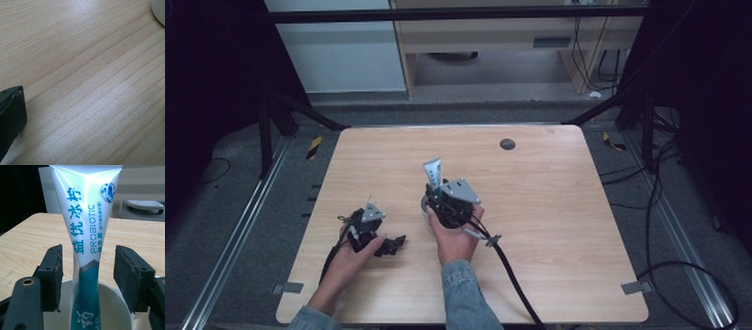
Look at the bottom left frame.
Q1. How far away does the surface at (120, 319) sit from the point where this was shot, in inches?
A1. Approx. 4.5 in

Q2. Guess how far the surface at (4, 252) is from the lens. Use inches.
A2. Approx. 13.9 in

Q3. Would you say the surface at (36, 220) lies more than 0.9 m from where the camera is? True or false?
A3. False

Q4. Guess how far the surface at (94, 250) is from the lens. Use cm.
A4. Approx. 7.7 cm

